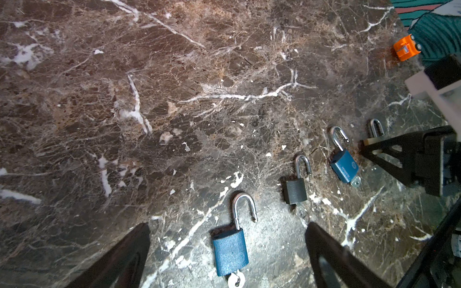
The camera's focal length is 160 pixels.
Estimate the distance between the fingertips and the padlock @ 344,166.
1) 86 cm
2) 45 cm
3) 163 cm
4) 23 cm
4
